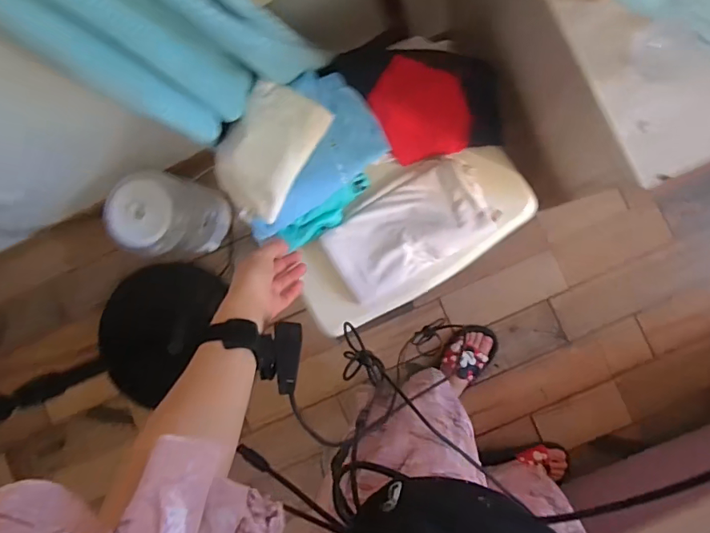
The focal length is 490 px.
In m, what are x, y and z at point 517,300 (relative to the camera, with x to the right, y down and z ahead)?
(0.414, 0.083, 1.207)

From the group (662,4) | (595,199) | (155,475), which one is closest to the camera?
(155,475)

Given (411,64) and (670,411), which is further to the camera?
(670,411)

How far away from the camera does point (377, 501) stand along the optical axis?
1.467 ft

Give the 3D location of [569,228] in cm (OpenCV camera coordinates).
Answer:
(53.2, -9.6, 115.3)

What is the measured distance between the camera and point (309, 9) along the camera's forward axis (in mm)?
810

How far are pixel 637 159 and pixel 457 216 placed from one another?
1.178 ft

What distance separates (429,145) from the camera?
2.556 feet

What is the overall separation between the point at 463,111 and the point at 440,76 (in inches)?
2.65

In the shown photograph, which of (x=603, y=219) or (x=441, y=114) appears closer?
(x=441, y=114)

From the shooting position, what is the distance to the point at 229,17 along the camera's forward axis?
22.04 inches

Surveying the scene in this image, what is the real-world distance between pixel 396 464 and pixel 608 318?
0.829 m

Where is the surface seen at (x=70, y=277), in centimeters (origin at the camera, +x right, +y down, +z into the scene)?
(-77.9, 2.3, 146.5)

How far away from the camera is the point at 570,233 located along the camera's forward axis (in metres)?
1.155

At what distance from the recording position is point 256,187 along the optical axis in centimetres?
76.7

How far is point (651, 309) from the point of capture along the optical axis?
114.4 centimetres

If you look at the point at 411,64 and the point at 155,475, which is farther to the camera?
the point at 411,64

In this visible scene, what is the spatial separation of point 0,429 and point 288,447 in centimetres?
75.0

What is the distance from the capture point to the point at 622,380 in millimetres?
1154

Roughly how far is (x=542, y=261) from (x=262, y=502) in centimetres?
102.1

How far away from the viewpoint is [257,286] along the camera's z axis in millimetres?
573

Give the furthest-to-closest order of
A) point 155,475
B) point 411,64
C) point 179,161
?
point 179,161 > point 411,64 > point 155,475

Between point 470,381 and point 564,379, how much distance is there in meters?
0.229
